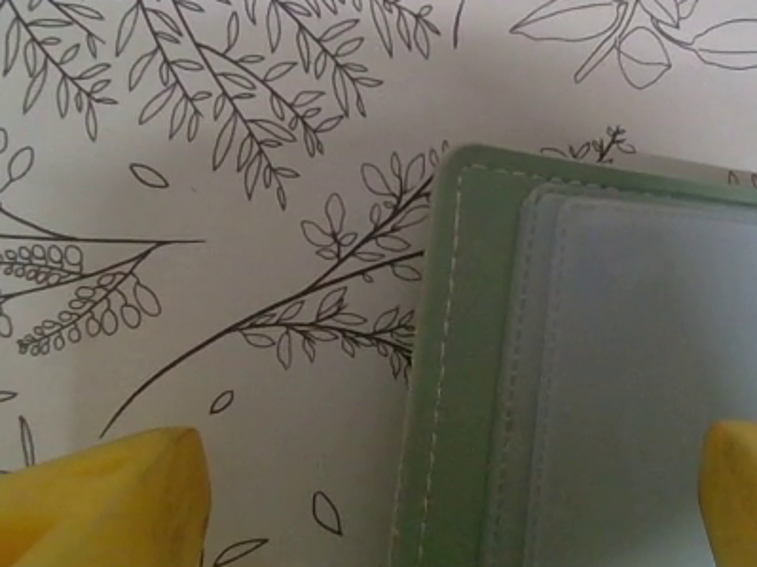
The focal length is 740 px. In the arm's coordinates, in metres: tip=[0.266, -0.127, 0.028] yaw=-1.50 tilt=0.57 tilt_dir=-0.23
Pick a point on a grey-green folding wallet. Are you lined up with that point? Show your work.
Grey-green folding wallet: pixel (611, 310)
Spot straight below the gripper: (437, 431)
Gap right in the image ≈ 0.027 m
Gap up in the image ≈ 0.016 m
Image right, in the arm's axes = (cos(yaw), sin(yaw)) = (cos(-1.50), sin(-1.50)) = (0.071, -0.997)
Image up, in the arm's axes = (-sin(yaw), cos(yaw)) = (0.997, 0.071)
Move = gap right × image right + gap up × image up = 0.027 × (0.071, -0.997) + 0.016 × (0.997, 0.071) = (0.018, -0.026) m
New position = tip + move = (0.266, -0.127) + (0.018, -0.026) = (0.284, -0.153) m
Length of the move = √(0.018² + (-0.026)²) = 0.032 m
Lined up (within 0.02 m)? 0.032 ≥ 0.02, so no
